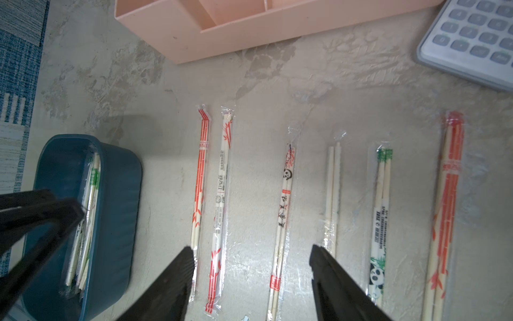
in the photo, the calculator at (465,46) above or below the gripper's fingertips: above
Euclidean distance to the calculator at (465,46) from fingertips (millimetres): 237
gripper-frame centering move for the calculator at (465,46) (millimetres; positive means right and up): 181, 100
